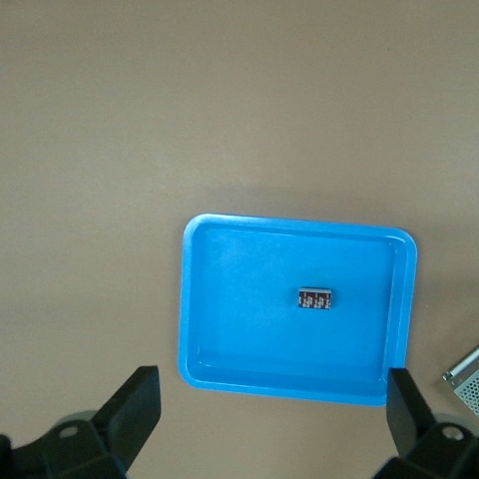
Input: Work out how far the blue tray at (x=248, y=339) is from the camera's viewpoint.
(A) 876mm
(B) 597mm
Output: B
Input: State whether the blue tray appears left or right of the gripper.
(A) left
(B) right
Output: A
